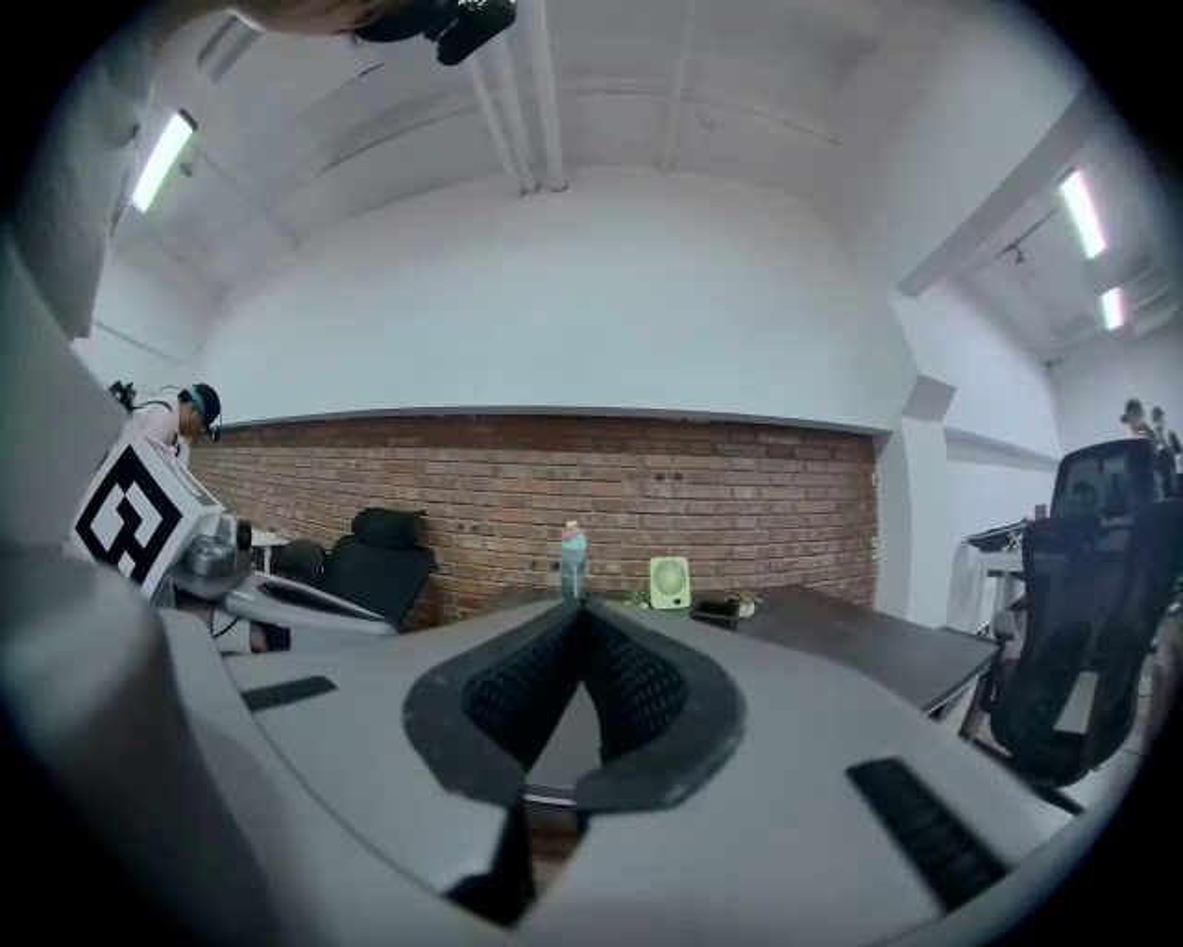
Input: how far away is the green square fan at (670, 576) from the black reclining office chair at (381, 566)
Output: approx. 1.024 m
